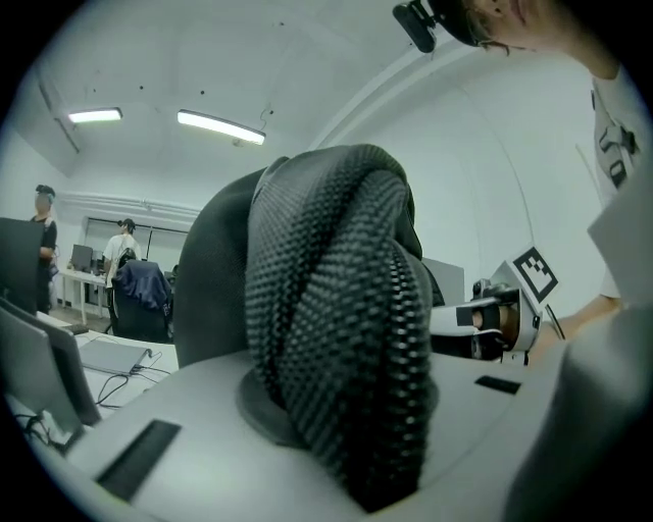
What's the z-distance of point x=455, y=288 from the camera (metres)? Around 0.518 metres
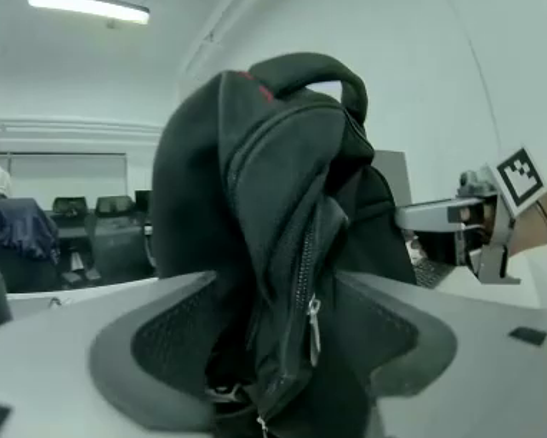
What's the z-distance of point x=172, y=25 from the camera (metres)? Around 1.764 metres
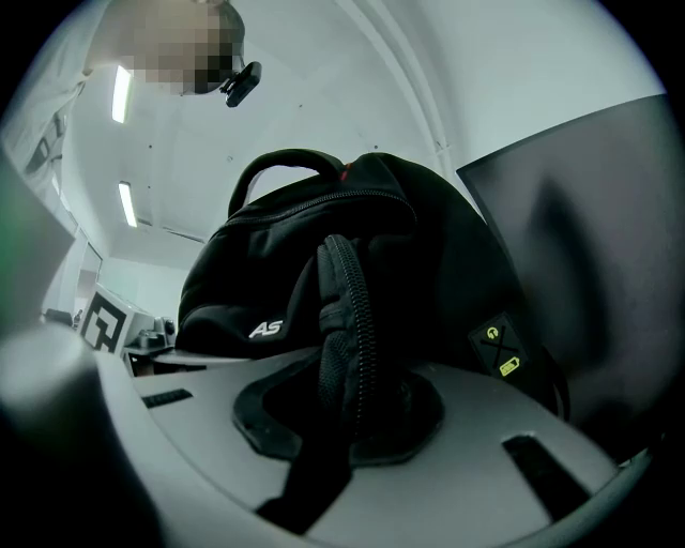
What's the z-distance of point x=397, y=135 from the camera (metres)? Around 1.855 metres
